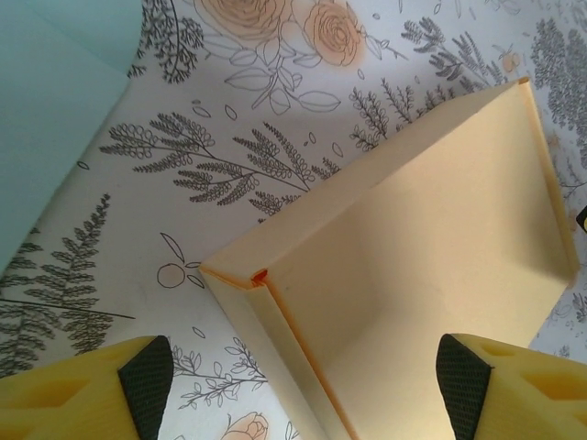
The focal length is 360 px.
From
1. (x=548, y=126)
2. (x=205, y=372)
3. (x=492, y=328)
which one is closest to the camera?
(x=205, y=372)

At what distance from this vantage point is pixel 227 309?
0.117 m

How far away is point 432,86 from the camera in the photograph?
182mm

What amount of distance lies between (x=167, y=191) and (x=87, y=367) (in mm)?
55

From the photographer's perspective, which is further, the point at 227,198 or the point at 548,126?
the point at 548,126

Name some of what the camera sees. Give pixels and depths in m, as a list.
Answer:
- box [412,257]: 0.115 m

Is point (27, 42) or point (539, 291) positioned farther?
point (539, 291)

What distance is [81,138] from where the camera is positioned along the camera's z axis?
0.325ft

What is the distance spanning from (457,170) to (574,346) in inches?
9.88

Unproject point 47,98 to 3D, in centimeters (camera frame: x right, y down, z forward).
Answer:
(-6.7, -3.3, 9.5)

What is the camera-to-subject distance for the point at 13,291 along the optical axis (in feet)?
0.300

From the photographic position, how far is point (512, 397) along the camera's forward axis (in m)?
0.063

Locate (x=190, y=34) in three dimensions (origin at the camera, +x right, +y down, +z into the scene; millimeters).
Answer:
(-35, -61, 115)

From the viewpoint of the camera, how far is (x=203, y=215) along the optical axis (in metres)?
0.118

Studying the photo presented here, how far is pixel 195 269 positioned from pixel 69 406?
59 millimetres

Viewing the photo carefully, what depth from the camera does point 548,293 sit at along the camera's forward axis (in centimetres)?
16.4

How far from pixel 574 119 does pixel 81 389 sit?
0.350m

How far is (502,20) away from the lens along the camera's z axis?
21.9 cm
